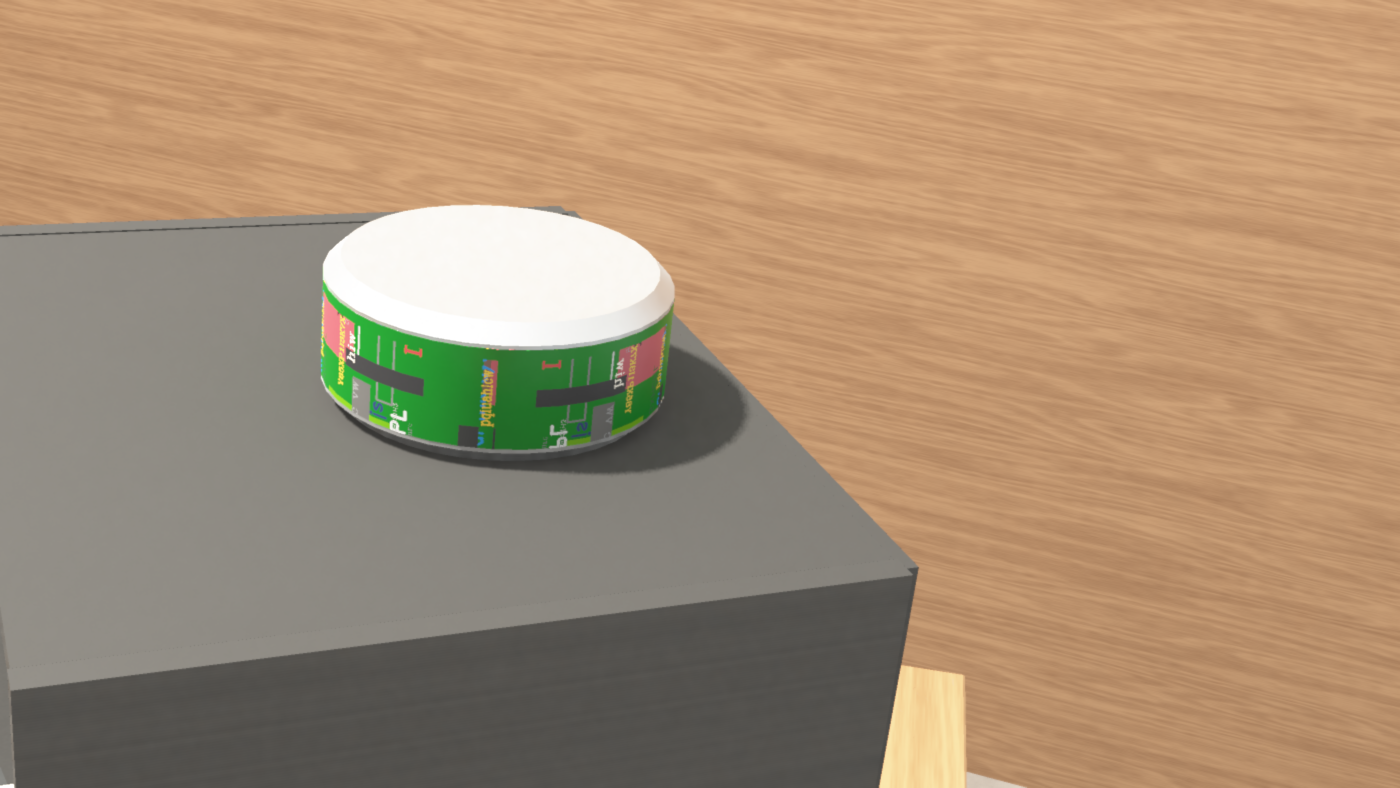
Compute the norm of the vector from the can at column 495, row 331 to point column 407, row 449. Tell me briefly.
~0.038 m
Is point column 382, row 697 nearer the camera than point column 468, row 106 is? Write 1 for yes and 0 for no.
1
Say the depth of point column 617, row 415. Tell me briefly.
Approximately 0.439 m.
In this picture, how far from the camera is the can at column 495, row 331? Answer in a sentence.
It's about 0.418 m away.
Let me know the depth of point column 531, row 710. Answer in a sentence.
The camera is 0.380 m from point column 531, row 710.
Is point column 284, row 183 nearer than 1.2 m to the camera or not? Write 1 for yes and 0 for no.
0
